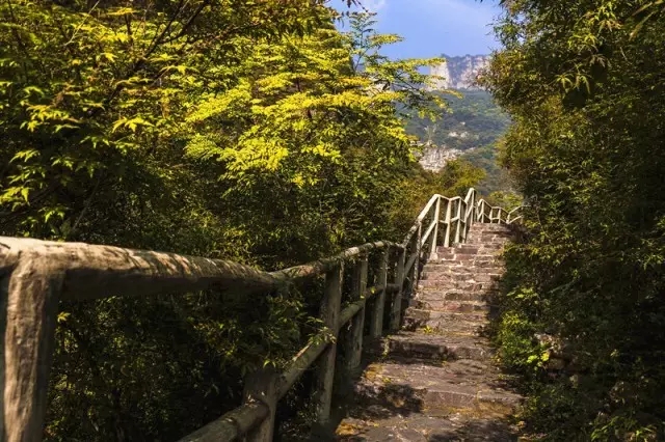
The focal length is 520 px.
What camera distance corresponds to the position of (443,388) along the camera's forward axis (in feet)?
15.5

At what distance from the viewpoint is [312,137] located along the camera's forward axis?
455cm

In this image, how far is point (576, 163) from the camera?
645cm

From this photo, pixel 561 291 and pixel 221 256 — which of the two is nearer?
pixel 221 256

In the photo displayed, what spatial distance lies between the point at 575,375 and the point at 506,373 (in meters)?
1.07

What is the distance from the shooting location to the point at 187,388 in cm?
275

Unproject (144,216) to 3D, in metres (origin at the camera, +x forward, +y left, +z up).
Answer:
(2.21, 0.79, 0.02)

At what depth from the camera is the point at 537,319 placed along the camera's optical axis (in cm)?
589

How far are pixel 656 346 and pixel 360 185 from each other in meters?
2.76

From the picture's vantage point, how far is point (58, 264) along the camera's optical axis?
3.79 ft

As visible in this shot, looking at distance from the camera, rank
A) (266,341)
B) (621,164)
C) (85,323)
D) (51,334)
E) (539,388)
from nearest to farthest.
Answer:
(51,334) → (85,323) → (266,341) → (621,164) → (539,388)

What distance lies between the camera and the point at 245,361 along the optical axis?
2299mm

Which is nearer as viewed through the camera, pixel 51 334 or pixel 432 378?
pixel 51 334

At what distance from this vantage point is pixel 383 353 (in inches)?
231

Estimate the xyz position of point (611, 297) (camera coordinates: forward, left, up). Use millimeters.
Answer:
(3666, -1958, -536)

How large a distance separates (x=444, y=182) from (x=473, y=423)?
26.3m

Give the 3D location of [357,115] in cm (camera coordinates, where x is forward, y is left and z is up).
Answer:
(499, -24, 101)

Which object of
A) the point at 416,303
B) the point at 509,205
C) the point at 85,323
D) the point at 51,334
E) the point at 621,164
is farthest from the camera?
the point at 509,205

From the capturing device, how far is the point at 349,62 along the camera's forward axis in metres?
6.13

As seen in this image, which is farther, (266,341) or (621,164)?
(621,164)

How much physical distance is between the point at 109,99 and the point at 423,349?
193 inches

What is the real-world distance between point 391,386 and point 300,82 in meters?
3.05

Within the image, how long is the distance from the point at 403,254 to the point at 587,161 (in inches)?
109
